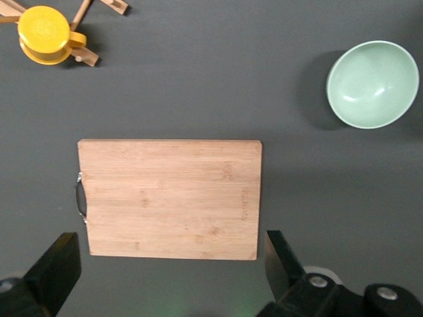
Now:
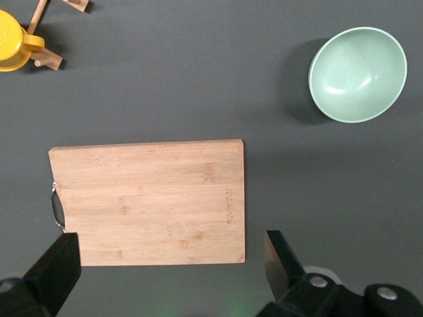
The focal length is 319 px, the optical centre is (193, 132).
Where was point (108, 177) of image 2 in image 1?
[132, 170]
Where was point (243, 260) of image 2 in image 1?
[254, 258]
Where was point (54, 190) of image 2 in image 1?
[79, 180]
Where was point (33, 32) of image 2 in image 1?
[74, 30]
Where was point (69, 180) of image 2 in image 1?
[94, 171]
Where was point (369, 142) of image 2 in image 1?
[380, 150]
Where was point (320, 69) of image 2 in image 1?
[338, 78]
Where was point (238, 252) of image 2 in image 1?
[251, 249]
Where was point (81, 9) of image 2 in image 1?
[120, 12]
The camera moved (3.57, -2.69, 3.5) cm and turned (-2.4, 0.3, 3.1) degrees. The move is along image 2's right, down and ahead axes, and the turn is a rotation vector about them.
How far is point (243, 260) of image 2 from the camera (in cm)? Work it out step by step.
Same point in image 1: (254, 258)
Lens distortion: small
Corrected for the turn = (254, 258) rotated by (2.4, -0.3, -3.1) degrees = (258, 239)
Shift in y = 239 - 260 = -21 px
Pixels from centre = 239 - 132 = 107 px
Depth = (focal length × move down - pixels from centre × move ahead) / shift = (319 × (-2.69) - 107 × 3.5) / (-21) = (-858.11 - 374.5) / (-21) = -1232.61 / (-21) = 58.7 cm
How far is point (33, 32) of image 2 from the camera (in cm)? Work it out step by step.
Same point in image 1: (74, 30)
Lens distortion: small
Corrected for the turn = (74, 30) rotated by (2.4, -0.3, -3.1) degrees = (65, 22)
Shift in x = 65 - 33 = 32 px
Pixels from centre = 65 - 193 = -128 px
Depth = (focal length × move right - pixels from centre × move ahead) / shift = (319 × 3.57 - (-128) × 3.5) / 32 = (1138.83 - (-448)) / 32 = 1586.83 / 32 = 49.6 cm
